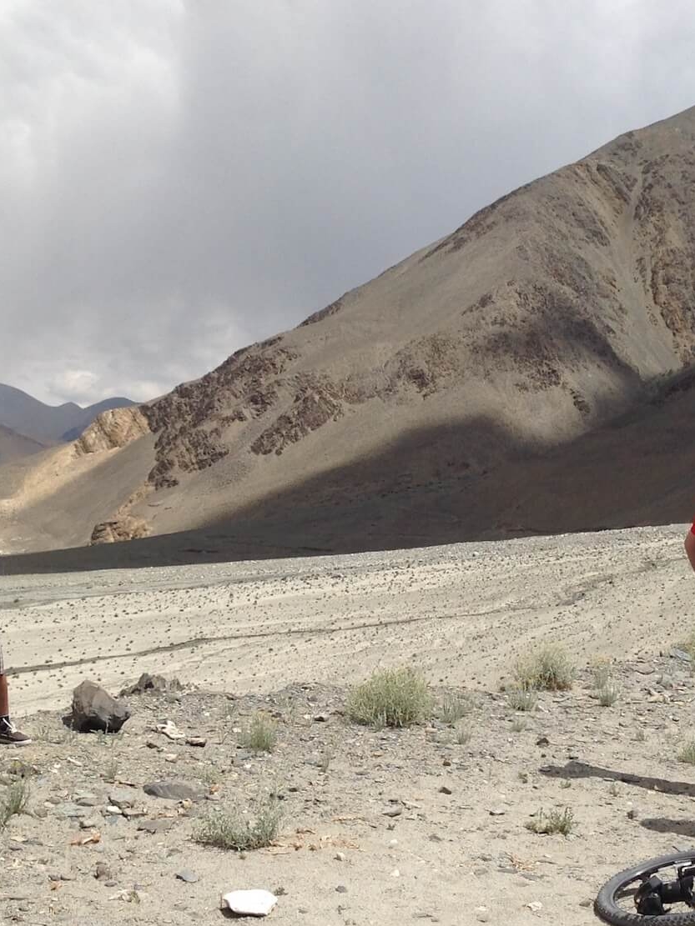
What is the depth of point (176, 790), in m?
6.793
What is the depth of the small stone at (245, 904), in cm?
510.9
